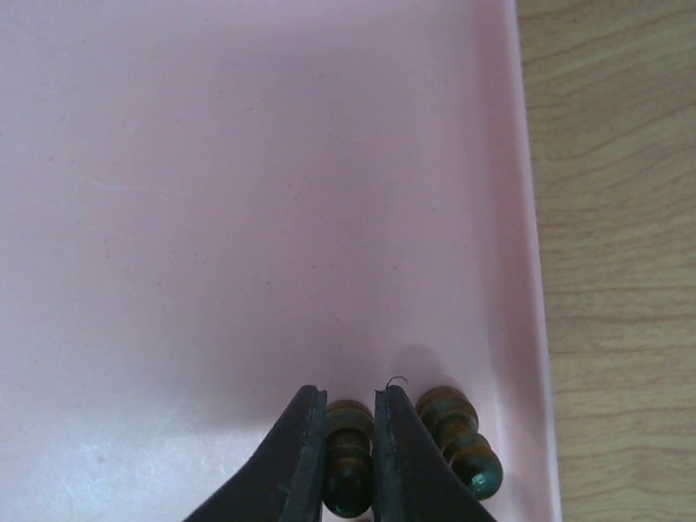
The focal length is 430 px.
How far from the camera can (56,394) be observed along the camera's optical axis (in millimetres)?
101

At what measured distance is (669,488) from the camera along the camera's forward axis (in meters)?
0.128

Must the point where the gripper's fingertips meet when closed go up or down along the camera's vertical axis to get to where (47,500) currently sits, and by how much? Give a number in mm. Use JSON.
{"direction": "down", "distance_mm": 25}

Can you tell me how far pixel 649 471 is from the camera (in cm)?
12.6

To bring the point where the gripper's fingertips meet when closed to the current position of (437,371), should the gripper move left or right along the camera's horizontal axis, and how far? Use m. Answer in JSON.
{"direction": "right", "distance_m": 0.022}

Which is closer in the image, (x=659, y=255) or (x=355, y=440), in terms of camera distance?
(x=355, y=440)

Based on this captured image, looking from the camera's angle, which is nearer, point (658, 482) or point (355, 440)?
point (355, 440)

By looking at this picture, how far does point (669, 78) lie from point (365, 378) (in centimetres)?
11.0

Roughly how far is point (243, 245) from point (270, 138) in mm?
26

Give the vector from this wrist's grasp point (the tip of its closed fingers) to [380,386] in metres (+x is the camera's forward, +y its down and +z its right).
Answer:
(0.014, -0.001, 0.007)

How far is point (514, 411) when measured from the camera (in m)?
0.114

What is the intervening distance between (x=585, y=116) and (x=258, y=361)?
0.104 m

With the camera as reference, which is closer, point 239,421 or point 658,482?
point 239,421

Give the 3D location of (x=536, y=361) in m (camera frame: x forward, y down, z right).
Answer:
(0.112, 0.027, 0.050)

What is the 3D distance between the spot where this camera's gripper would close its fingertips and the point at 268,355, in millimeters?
25

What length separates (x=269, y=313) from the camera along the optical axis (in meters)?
0.104

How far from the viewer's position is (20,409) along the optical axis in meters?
0.100

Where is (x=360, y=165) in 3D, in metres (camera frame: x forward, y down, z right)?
(0.101, -0.022, 0.003)

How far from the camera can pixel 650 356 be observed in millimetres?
120

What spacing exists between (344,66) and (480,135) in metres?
0.036

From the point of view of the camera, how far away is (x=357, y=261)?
0.104 m

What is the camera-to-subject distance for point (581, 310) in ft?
0.380

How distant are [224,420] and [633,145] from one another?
127mm

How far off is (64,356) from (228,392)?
0.129 feet

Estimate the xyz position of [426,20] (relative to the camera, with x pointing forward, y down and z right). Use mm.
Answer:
(98, -56, 18)
